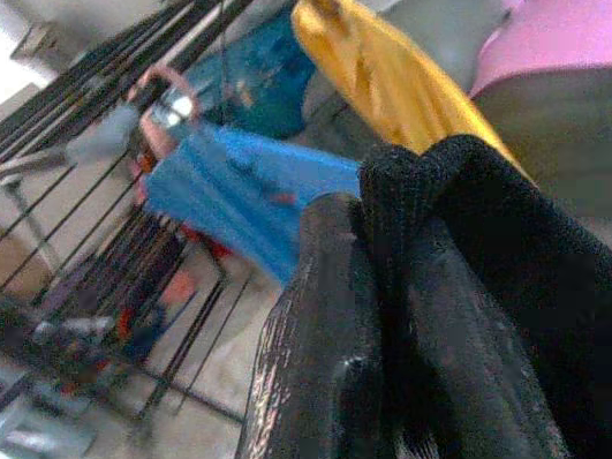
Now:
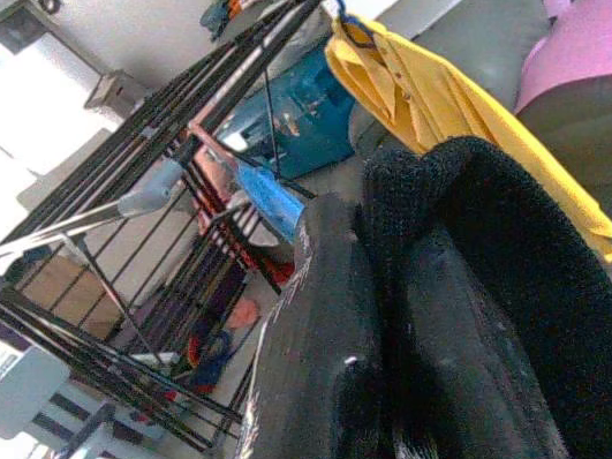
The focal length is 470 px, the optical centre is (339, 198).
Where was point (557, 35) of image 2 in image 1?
[511, 26]
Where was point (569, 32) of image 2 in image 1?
[523, 25]
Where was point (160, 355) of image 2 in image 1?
[95, 321]
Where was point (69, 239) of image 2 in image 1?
[3, 187]
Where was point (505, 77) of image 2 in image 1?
[462, 61]
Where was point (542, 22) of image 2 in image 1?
[498, 12]
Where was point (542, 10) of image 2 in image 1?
[499, 1]
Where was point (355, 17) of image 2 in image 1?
out of view
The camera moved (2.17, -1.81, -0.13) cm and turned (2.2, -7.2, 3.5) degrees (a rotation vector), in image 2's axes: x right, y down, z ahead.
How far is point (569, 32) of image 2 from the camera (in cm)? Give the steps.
In image 1: (523, 25)
Lens distortion: small
With the camera's turn undone = (523, 25) rotated by (-2.2, 7.2, -3.5) degrees = (581, 23)
Parallax in x = 581 - 569 = 12 px
Pixels from centre = 581 - 339 = 242 px
Depth = (focal length · move right - pixels from centre · move ahead) / parallax = (470 · 2.17 - 242 · (-0.13)) / 12 = (1019.9 - (-31.46)) / 12 = 1051.36 / 12 = 87.6 cm
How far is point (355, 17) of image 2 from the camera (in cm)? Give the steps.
In image 1: out of view, so can't triangulate
Depth ≈ 73.3 cm
